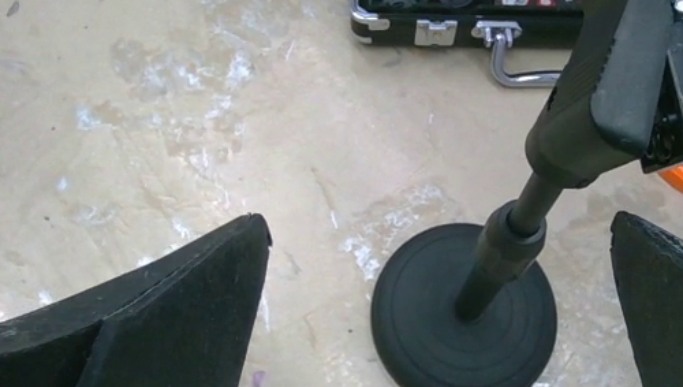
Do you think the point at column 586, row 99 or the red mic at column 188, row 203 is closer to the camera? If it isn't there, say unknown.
unknown
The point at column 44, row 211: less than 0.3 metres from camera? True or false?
False
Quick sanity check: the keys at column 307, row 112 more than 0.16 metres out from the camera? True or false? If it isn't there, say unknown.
unknown
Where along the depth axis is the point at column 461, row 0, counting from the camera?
0.423 metres
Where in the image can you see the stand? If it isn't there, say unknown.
column 463, row 346
